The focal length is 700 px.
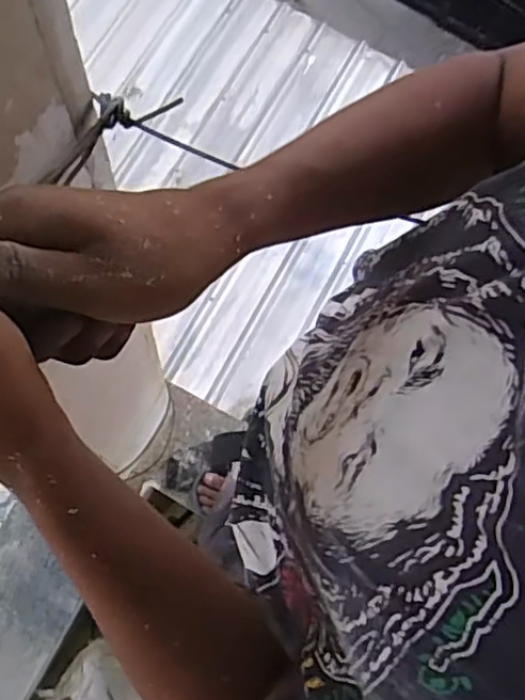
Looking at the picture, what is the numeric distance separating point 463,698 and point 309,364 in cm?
27.4

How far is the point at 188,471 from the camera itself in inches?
58.14

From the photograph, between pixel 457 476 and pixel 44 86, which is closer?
pixel 457 476

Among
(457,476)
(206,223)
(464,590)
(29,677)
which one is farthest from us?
(29,677)

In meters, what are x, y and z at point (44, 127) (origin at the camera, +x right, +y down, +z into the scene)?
(-0.121, -0.122, 0.387)

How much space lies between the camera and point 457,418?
0.285 metres

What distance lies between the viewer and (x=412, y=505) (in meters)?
0.271

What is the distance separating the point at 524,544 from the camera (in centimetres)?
22.6

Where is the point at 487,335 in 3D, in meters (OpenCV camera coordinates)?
(0.089, -0.005, 0.295)

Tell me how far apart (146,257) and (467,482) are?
0.147 meters

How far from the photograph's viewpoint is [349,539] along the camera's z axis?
29.0 cm

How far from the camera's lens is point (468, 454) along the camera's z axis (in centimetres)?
26.9

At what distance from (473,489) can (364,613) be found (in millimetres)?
62

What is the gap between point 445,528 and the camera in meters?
0.254

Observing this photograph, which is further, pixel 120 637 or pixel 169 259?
pixel 120 637

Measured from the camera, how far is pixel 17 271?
0.255 metres

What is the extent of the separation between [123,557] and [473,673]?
6.28 inches

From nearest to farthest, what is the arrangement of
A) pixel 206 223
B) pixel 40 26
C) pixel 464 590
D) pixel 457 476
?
pixel 464 590 → pixel 457 476 → pixel 206 223 → pixel 40 26

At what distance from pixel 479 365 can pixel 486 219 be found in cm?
7.2

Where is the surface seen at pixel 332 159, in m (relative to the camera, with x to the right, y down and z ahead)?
(0.033, -0.092, 0.354)

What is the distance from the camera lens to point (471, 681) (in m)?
0.219

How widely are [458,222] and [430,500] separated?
0.147 meters

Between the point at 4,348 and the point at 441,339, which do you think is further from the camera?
the point at 441,339
